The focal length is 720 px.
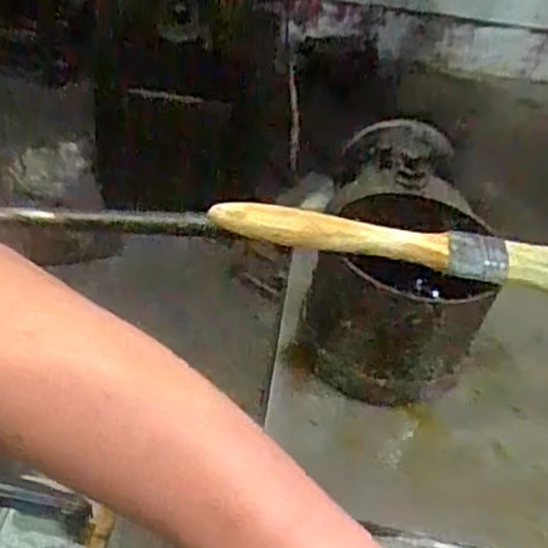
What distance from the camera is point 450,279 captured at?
0.998 feet

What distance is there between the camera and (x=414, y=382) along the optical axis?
12.82 inches

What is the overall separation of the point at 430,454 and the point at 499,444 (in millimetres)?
33

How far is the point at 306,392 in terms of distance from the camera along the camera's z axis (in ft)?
1.10

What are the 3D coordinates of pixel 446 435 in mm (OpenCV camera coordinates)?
(76, 74, 332)

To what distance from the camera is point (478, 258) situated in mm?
303

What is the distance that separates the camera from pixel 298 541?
23.7 cm

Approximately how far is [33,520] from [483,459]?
447mm

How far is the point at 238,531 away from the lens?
22.9 cm

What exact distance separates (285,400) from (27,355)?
0.15 metres

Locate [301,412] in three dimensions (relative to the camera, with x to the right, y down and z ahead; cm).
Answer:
(1.2, 6.4, 32.9)

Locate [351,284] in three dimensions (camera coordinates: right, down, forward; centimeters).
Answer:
(3.1, 0.6, 30.9)

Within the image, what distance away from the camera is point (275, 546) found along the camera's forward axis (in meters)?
0.23

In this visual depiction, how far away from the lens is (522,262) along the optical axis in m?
0.30

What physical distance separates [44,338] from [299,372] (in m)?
0.15

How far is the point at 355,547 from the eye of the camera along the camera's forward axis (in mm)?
249

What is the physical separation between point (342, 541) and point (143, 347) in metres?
0.10
